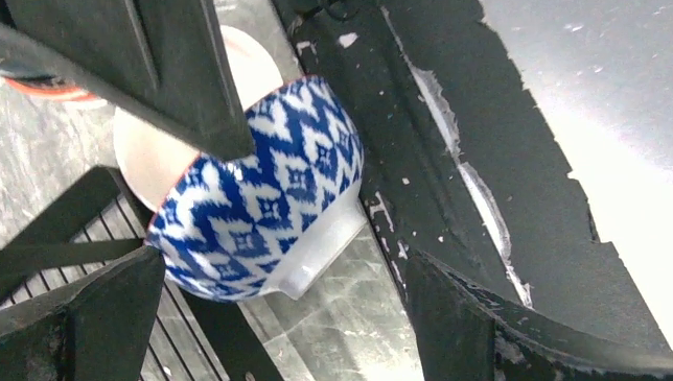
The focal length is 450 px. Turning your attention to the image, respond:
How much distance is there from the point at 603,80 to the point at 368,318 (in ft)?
0.63

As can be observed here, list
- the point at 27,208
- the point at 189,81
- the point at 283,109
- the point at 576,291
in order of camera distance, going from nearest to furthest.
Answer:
the point at 189,81 → the point at 283,109 → the point at 576,291 → the point at 27,208

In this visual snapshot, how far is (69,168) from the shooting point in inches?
13.91

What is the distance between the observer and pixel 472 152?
0.28 metres

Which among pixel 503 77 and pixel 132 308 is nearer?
pixel 132 308

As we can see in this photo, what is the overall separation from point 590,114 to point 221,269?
8.69 inches

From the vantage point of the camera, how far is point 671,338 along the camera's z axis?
0.25 m

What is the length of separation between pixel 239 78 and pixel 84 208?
0.14 meters

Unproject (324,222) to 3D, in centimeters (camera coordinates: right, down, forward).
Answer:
(-0.5, 1.3, 17.7)

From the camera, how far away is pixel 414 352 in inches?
10.98

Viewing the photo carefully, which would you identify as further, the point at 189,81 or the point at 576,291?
the point at 576,291

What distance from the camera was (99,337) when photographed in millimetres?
97

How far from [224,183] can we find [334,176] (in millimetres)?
43

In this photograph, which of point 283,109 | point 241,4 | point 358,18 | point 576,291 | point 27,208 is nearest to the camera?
point 283,109

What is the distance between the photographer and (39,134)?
0.36 metres

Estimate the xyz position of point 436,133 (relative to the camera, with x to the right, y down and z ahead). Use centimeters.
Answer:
(6.0, -3.5, 28.3)

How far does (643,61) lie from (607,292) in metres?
0.13

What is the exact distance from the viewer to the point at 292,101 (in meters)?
0.17

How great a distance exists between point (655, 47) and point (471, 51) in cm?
9.4

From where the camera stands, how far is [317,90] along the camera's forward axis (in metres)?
0.18

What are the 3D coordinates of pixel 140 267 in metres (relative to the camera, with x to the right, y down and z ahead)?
(-0.055, 0.022, 0.123)

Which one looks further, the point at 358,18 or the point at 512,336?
the point at 358,18

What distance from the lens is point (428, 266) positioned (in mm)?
125
